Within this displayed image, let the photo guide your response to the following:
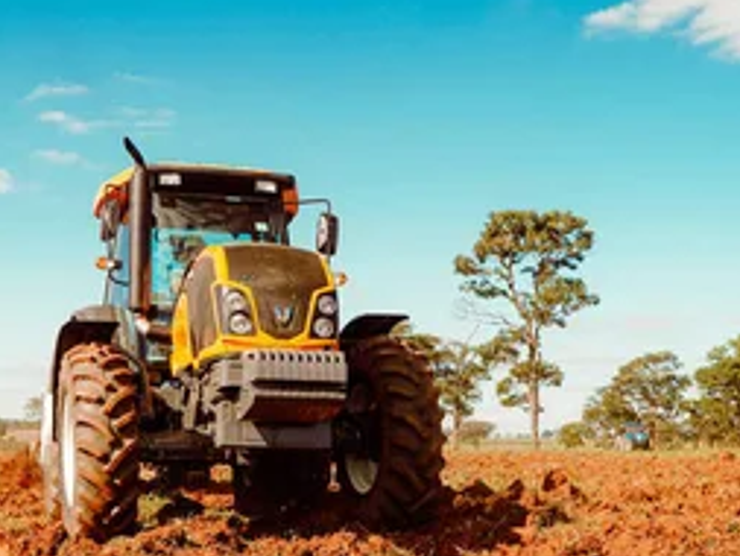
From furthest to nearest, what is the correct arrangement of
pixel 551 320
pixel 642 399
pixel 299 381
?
1. pixel 642 399
2. pixel 551 320
3. pixel 299 381

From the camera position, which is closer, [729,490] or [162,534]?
[162,534]

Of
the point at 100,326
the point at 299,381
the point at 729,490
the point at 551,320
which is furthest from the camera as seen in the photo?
the point at 551,320

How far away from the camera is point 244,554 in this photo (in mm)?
7932

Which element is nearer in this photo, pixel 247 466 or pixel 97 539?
pixel 97 539

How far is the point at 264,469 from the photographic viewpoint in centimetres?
979

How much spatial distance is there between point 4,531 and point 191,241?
3.07 meters

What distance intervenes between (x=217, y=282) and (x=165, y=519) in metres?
2.72

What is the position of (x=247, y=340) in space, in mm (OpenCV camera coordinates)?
(-909, 466, 7873)

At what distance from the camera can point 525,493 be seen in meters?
11.0

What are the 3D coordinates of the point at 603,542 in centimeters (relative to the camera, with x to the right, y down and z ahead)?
(169, 196, 827)

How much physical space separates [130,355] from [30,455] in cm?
668

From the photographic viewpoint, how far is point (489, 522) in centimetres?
901

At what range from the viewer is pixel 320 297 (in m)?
8.32

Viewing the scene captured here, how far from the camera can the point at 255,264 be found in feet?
27.2

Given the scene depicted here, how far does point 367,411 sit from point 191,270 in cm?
184

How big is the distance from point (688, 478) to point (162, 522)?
7.90m

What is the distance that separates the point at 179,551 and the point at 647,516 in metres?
4.22

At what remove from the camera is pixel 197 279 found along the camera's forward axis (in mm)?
8516

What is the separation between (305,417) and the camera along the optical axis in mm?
7728

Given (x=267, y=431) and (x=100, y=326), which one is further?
(x=100, y=326)

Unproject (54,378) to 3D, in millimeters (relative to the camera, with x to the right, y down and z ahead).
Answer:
(-3192, 1026, 10604)

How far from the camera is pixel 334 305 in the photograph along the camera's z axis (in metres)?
8.35
